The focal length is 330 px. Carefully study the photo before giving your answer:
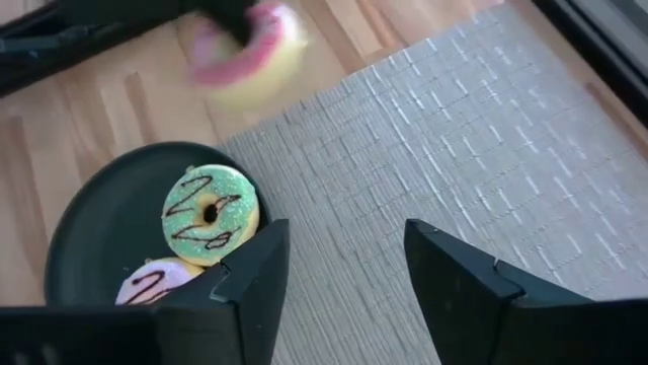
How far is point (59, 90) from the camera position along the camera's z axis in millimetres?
357

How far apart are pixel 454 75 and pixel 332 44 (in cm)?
12.7

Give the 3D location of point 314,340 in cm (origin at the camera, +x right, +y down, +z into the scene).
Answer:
(-0.6, 12.7, 26.4)

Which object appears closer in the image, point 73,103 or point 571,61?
point 571,61

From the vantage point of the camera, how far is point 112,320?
33 millimetres

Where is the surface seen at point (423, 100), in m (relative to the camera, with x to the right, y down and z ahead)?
(0.098, -0.078, 0.316)

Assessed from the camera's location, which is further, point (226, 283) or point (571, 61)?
point (571, 61)

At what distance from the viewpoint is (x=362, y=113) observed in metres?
0.318

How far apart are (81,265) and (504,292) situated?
1.105 ft

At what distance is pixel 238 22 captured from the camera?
8.92 inches

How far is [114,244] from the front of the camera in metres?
0.295

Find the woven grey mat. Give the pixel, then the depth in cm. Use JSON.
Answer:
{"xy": [486, 152], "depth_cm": 29.6}

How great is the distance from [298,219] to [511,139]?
0.207 m

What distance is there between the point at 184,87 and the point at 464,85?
0.927ft

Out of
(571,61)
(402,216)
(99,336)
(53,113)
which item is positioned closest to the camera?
(99,336)

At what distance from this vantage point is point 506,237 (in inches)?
10.78

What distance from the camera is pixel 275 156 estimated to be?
31.2 centimetres

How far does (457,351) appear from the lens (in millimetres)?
76
